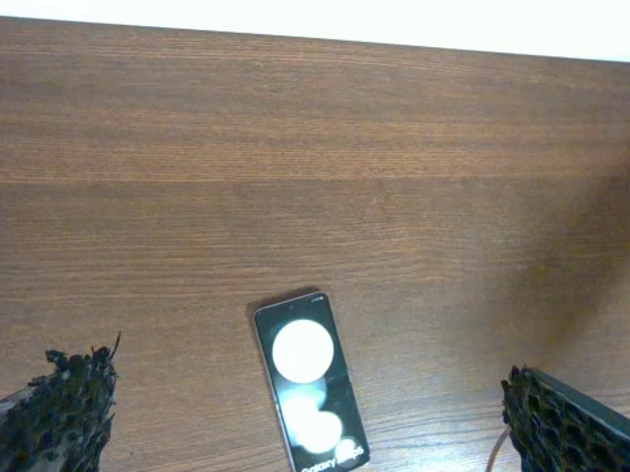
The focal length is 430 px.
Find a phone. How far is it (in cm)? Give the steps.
Location: (295, 323)
Edge pixels: (273, 397), (348, 377)
Span in the image = sqrt((348 - 273)**2 + (397 - 377)**2) = 78 px
Real span ~ 7.1 cm
Distance from the camera = focal length * real span / span in the image = 430 * 7.1 / 78 = 39.1 cm
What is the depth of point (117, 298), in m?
0.361
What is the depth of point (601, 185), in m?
0.505
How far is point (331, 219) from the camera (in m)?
0.416
